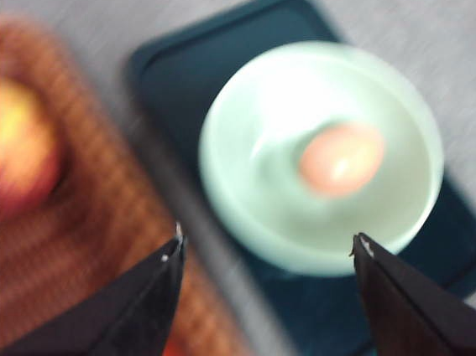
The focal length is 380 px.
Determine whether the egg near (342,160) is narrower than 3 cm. Nope
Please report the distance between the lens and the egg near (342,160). 10.4 in
